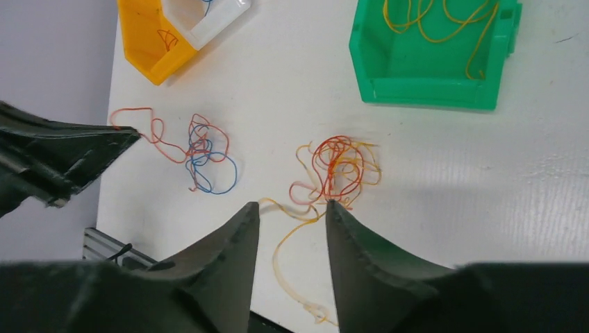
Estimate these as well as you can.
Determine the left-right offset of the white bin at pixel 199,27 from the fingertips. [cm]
left by 14.5 centimeters
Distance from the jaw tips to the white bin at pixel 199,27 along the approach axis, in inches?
around 14.8 inches
